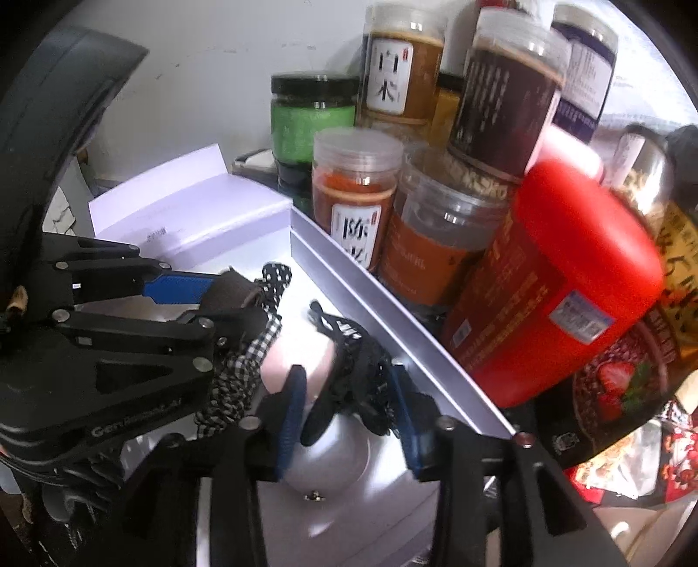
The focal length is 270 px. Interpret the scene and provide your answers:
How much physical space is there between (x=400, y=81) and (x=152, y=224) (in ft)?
0.818

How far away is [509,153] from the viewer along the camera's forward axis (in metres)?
0.111

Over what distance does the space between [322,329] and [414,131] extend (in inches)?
6.56

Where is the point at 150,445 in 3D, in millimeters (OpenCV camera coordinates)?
(-133, 97, 127)

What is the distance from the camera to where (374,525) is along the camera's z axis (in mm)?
116

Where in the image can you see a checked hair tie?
(244,367)

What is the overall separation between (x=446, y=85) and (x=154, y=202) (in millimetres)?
372

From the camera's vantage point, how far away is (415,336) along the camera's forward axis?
5.73 inches

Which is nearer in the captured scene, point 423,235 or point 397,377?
point 397,377

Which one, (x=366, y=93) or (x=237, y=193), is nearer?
(x=366, y=93)

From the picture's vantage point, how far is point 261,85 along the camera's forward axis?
0.878 ft

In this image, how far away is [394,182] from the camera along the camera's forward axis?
0.158 metres

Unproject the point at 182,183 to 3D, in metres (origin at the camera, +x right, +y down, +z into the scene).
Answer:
(-0.234, -0.169, 0.304)

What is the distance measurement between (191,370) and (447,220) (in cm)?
15.2

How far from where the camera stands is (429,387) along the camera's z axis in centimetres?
14.9

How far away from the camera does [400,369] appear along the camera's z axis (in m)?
0.116

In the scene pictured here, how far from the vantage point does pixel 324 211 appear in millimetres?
174

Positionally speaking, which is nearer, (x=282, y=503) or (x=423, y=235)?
(x=282, y=503)
